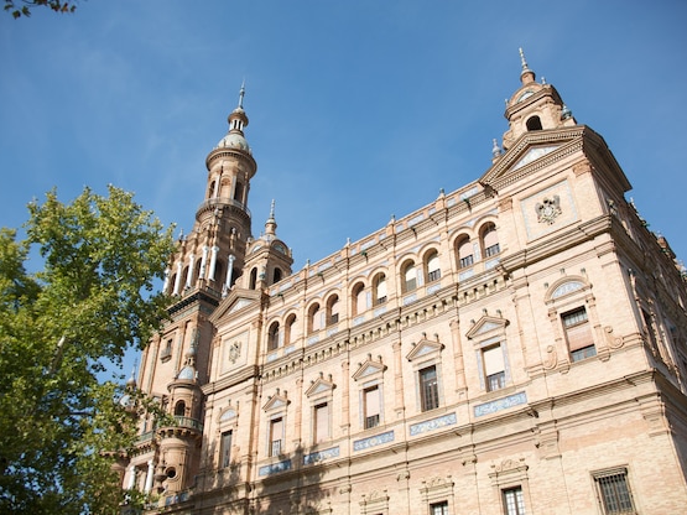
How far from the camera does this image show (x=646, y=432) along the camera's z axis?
18.0 m

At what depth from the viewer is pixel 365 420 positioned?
26.3 meters

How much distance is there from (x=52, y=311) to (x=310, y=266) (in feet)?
48.4

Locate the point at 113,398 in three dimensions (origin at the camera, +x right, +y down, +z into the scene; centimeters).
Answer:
(-778, 475, 2093)

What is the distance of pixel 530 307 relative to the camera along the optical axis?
22.5m

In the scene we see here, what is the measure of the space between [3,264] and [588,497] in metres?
21.2

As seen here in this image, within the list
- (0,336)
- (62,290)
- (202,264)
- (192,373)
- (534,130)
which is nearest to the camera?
(0,336)

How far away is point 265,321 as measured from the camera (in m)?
33.9

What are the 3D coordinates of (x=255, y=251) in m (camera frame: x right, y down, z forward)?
(-5.53, -0.35, 38.91)

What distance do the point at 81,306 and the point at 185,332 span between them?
25.2 m

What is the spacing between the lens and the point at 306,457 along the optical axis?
2743 cm

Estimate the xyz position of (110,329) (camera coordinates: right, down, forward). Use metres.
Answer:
(-8.41, 2.62, 22.41)

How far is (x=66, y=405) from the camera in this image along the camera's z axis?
20651 millimetres

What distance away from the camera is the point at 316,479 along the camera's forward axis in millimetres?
26389

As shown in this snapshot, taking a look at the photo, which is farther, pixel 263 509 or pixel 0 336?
pixel 263 509

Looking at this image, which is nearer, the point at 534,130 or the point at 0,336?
the point at 0,336

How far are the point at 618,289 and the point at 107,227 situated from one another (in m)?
18.3

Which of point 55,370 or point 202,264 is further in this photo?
point 202,264

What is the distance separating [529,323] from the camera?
2222 centimetres

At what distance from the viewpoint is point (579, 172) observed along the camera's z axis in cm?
2342

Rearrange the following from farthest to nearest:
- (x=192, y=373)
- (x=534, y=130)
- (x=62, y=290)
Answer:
(x=192, y=373) > (x=534, y=130) > (x=62, y=290)

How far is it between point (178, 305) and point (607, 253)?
3410cm

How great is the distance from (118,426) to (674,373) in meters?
19.0
